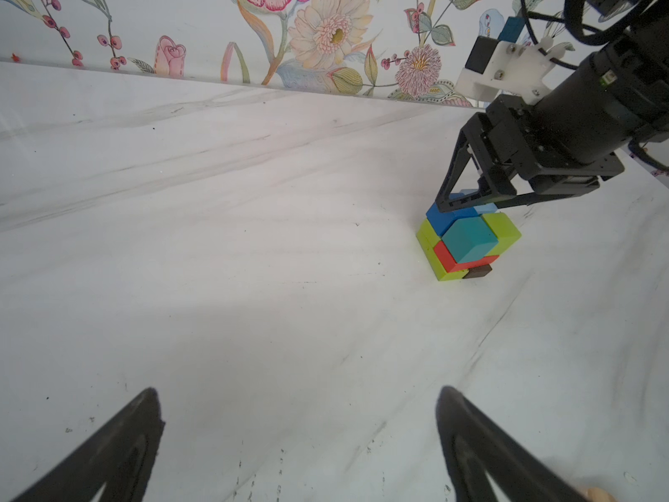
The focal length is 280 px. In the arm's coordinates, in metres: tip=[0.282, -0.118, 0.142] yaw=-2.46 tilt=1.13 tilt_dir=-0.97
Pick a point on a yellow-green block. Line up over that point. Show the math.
Yellow-green block: pixel (497, 220)
Going straight down, the gripper lands at: (267, 444)
Error right in the picture ≈ 0.217 m
Error up in the picture ≈ 0.170 m
Picture right, in the arm's axes = (cos(yaw), sin(yaw)) = (cos(-2.46), sin(-2.46)) = (-0.777, -0.630)
Picture up, in the arm's axes = (-sin(yaw), cos(yaw)) = (0.630, -0.777)
Move = error right × picture right + error up × picture up = 0.217 × (-0.777, -0.630) + 0.170 × (0.630, -0.777) = (-0.062, -0.269) m
Target = tip + move = (0.282, -0.118) + (-0.062, -0.269) = (0.220, -0.387) m
Distance to move = √((-0.062)² + (-0.269)²) = 0.276 m
Already lined up (within 0.02 m)? 0.276 ≥ 0.02, so no
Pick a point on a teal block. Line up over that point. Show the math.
Teal block: pixel (469, 239)
Going straight down, the gripper lands at: (267, 444)
Error right in the picture ≈ 0.177 m
Error up in the picture ≈ 0.146 m
Picture right, in the arm's axes = (cos(yaw), sin(yaw)) = (cos(-2.46), sin(-2.46)) = (-0.777, -0.630)
Picture up, in the arm's axes = (-sin(yaw), cos(yaw)) = (0.630, -0.777)
Move = error right × picture right + error up × picture up = 0.177 × (-0.777, -0.630) + 0.146 × (0.630, -0.777) = (-0.046, -0.225) m
Target = tip + move = (0.282, -0.118) + (-0.046, -0.225) = (0.236, -0.343) m
Distance to move = √((-0.046)² + (-0.225)²) = 0.230 m
Already lined up (within 0.02 m)? 0.230 ≥ 0.02, so no
